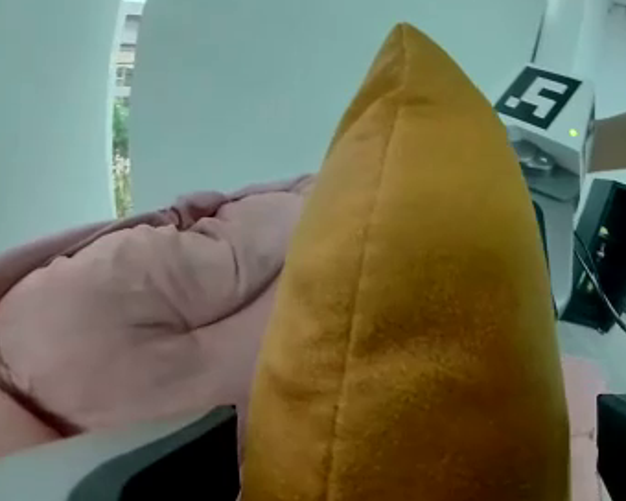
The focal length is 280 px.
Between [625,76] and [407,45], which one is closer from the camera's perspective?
[407,45]

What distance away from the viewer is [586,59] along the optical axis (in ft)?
3.824

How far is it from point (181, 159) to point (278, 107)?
230 millimetres

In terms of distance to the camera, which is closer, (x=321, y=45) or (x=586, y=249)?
(x=321, y=45)

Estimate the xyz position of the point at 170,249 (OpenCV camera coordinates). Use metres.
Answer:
(-0.121, -0.002, 0.243)

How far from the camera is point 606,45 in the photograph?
52.23 inches

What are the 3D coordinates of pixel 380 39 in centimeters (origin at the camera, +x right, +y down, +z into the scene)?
(13.8, -57.9, 66.2)

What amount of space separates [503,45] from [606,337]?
6.765ft

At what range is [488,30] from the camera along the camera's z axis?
0.879m

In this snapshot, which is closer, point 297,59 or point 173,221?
point 173,221

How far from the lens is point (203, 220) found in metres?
0.302

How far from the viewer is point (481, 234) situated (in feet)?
0.227

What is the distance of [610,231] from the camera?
1.190 m

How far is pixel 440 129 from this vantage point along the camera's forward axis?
0.080m

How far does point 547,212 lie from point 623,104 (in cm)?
308.7

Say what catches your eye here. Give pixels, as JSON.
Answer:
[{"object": "pillow", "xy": [402, 419]}]

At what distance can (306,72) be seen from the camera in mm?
613

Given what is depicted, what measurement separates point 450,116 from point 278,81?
616 mm
